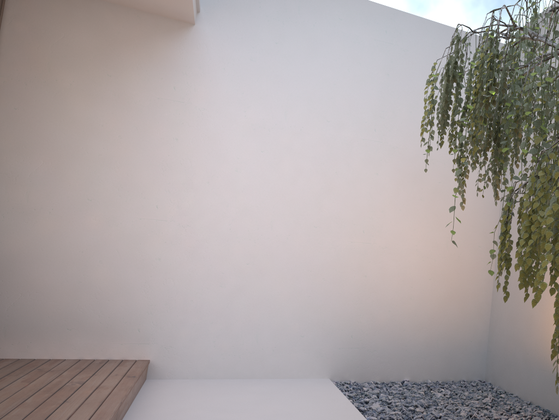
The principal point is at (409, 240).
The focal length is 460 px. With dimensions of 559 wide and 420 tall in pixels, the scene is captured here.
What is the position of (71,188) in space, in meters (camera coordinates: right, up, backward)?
(-2.29, 0.35, -3.10)

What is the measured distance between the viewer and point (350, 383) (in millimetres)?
3733

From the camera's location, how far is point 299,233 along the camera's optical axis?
367 cm

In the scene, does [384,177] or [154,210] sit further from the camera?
[384,177]

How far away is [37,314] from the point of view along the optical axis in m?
3.01

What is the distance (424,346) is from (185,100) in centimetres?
277

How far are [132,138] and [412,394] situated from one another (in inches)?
110

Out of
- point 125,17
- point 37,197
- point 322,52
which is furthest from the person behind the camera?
point 322,52

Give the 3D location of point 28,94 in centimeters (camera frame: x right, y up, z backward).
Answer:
(-253, 96, -302)

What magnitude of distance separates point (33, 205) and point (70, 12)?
133 centimetres

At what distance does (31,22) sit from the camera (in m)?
3.04

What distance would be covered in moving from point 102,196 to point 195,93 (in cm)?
97

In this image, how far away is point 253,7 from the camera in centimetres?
358

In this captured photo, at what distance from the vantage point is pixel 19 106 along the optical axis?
3003mm

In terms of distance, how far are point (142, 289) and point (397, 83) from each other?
2578 mm

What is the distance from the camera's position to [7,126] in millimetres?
2977

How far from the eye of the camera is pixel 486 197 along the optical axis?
4.35 metres

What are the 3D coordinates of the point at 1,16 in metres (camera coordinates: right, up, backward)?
(-2.67, 1.45, -2.97)

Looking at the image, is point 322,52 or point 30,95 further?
point 322,52

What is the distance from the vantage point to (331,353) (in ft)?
12.3

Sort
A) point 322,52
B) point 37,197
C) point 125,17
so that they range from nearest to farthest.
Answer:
point 37,197 → point 125,17 → point 322,52

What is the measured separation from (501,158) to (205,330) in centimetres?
254

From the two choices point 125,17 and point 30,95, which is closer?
point 30,95
